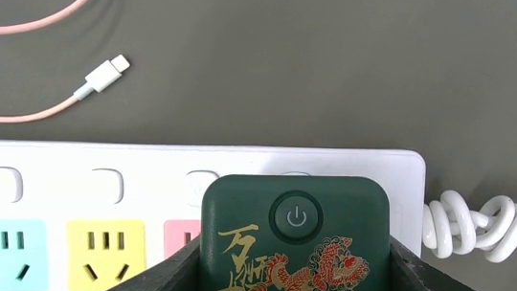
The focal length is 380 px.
<question>How far into the scene is the dark green cube adapter, counting from the camera?</question>
<answer>10.5cm.</answer>
